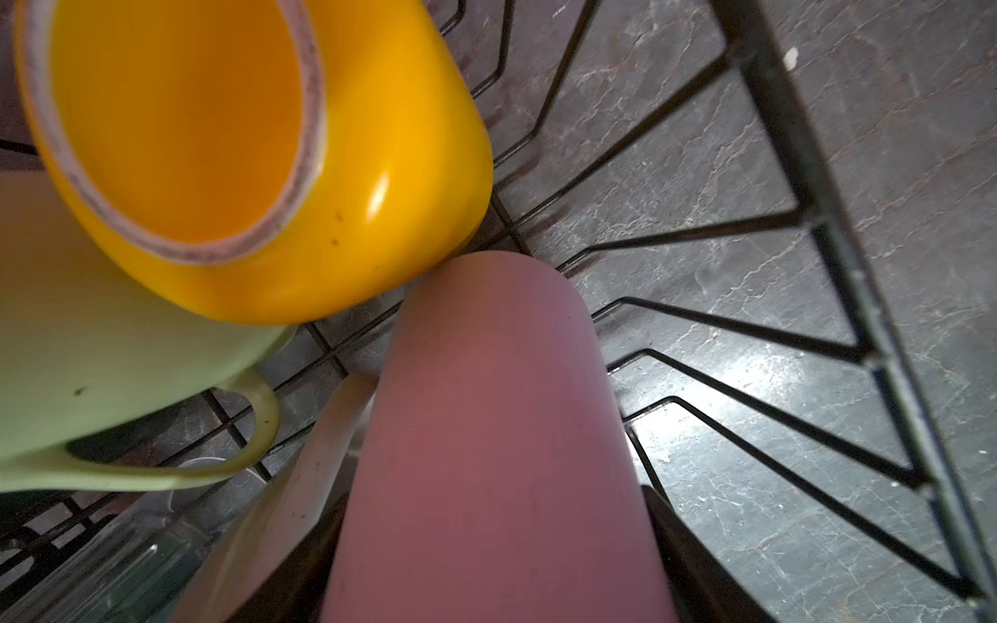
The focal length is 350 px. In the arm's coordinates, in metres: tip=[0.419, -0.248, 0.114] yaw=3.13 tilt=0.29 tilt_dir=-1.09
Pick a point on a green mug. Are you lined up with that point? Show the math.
Green mug: at (105, 353)
Where the gripper would land: (520, 367)
Offset right in the image ≈ -0.104 m
Offset up in the image ≈ 0.039 m
Image right, in the arm's axes = (cos(yaw), sin(yaw)) = (cos(3.13), sin(3.13)) = (-1.000, 0.012)
Image up, in the arm's axes = (-sin(yaw), cos(yaw)) = (-0.012, -1.000)
Move = offset right × image right + offset up × image up = -0.104 × (-1.000, 0.012) + 0.039 × (-0.012, -1.000) = (0.104, -0.040) m
New position = tip + move = (0.419, -0.248) + (0.104, -0.040) = (0.523, -0.288) m
Length of the move = √(0.104² + (-0.040)²) = 0.111 m
Lined up (within 0.02 m)? 0.111 ≥ 0.02, so no
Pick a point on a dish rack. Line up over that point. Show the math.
Dish rack: at (749, 57)
Where the gripper would land: (520, 367)
Offset right in the image ≈ 0.040 m
Offset up in the image ≈ 0.091 m
Image right, in the arm's axes = (cos(yaw), sin(yaw)) = (cos(3.13), sin(3.13)) = (-1.000, 0.012)
Image up, in the arm's axes = (-sin(yaw), cos(yaw)) = (-0.012, -1.000)
Move = offset right × image right + offset up × image up = 0.040 × (-1.000, 0.012) + 0.091 × (-0.012, -1.000) = (-0.041, -0.091) m
New position = tip + move = (0.419, -0.248) + (-0.041, -0.091) = (0.378, -0.339) m
Length of the move = √((-0.041)² + (-0.091)²) = 0.100 m
Lined up to begin with (within 0.02 m)? 0.100 ≥ 0.02, so no
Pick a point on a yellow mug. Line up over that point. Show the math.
Yellow mug: at (265, 148)
Where the gripper would land: (520, 367)
Offset right in the image ≈ -0.033 m
Offset up in the image ≈ 0.081 m
Image right, in the arm's axes = (cos(yaw), sin(yaw)) = (cos(3.13), sin(3.13)) = (-1.000, 0.012)
Image up, in the arm's axes = (-sin(yaw), cos(yaw)) = (-0.012, -1.000)
Move = offset right × image right + offset up × image up = -0.033 × (-1.000, 0.012) + 0.081 × (-0.012, -1.000) = (0.032, -0.081) m
New position = tip + move = (0.419, -0.248) + (0.032, -0.081) = (0.451, -0.329) m
Length of the move = √(0.032² + (-0.081)²) = 0.087 m
Lined up to begin with (within 0.02 m)? 0.087 ≥ 0.02, so no
